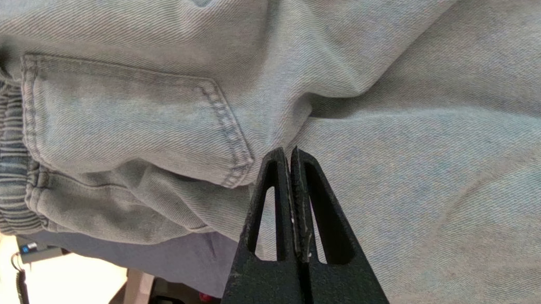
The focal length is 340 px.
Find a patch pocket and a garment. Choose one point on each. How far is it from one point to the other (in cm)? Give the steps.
Patch pocket: at (112, 115), depth ≈ 22.6 cm
Garment: at (418, 78), depth ≈ 19.7 cm
Gap across the image ≈ 19.4 cm
Depth gap = 22.6 - 19.7 = 2.9 cm
Straight-line distance = √(gap across the image² + depth gap²) = √(19.4² + 2.9²) = 19.6 cm
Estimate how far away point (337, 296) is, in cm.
7.4
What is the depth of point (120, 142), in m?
0.22
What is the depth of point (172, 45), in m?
0.21
